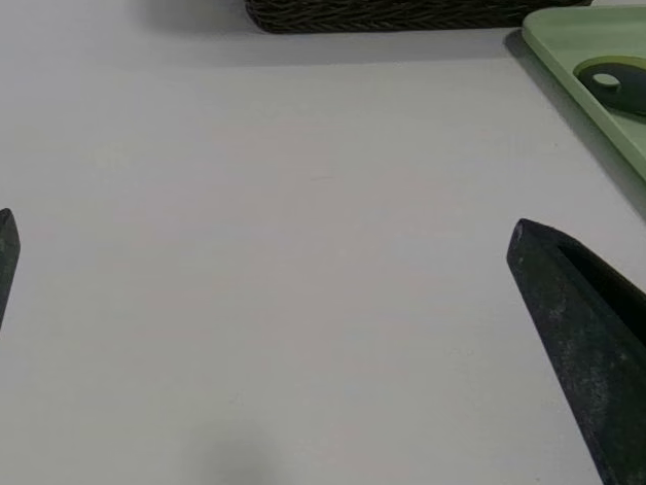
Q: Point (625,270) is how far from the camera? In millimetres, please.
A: 294
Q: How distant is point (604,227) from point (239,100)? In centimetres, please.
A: 20.4
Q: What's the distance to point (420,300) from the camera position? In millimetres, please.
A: 271
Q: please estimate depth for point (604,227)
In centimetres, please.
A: 31.6
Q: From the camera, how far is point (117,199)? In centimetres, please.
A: 31.1
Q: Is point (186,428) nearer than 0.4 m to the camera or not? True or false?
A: true
